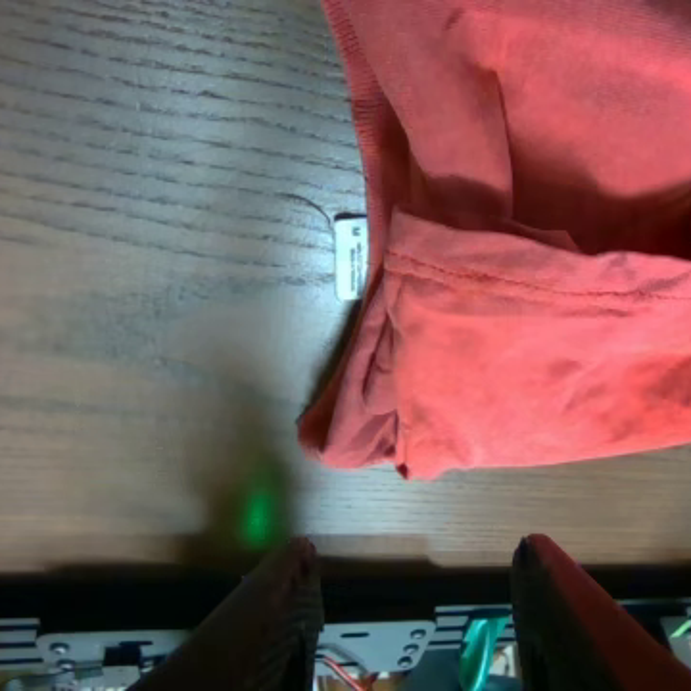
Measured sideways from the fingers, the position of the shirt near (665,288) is 7 cm to the right.
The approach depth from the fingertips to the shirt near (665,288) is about 10 cm.
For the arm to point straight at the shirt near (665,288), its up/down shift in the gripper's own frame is 1 cm up.
